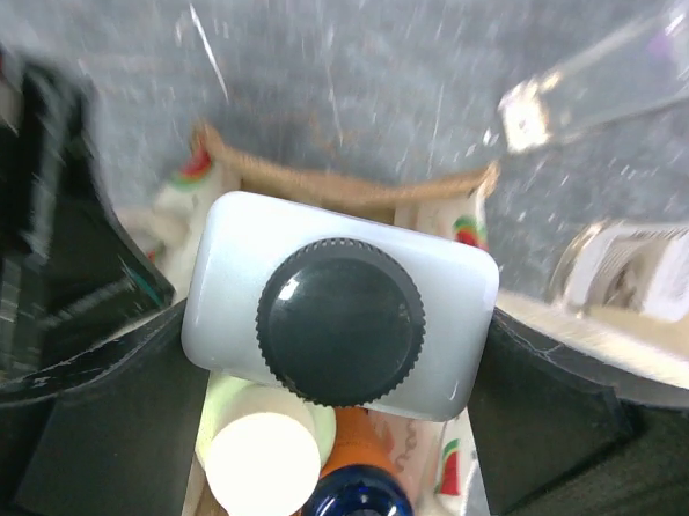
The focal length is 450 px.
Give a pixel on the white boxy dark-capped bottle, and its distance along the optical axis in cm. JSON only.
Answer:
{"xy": [338, 306], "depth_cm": 9.9}

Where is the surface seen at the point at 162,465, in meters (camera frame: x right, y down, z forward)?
(-0.042, 0.047, 0.102)

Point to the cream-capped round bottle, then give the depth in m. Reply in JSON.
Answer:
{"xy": [265, 467], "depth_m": 0.184}

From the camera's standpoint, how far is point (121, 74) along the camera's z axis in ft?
1.038

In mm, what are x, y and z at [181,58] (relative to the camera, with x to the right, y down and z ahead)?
(-118, -144, 322)

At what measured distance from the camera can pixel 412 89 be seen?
13.67 inches

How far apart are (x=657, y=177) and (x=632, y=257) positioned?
0.128 metres

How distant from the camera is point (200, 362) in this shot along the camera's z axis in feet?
0.371

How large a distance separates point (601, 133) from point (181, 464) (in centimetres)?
39.4

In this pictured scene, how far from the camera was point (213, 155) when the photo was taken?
0.609 ft

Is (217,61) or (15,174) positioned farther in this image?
(217,61)

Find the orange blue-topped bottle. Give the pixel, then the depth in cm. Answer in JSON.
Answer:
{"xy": [358, 508], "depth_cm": 20.8}

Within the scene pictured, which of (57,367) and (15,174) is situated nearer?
(57,367)

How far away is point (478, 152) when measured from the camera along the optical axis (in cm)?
35.7

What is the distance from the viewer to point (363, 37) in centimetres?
34.0

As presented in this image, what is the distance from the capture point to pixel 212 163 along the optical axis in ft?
0.618

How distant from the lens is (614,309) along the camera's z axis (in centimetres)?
30.2

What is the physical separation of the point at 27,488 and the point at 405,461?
0.761 ft

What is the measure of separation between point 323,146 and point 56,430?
297 millimetres

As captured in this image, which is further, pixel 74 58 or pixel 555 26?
pixel 555 26
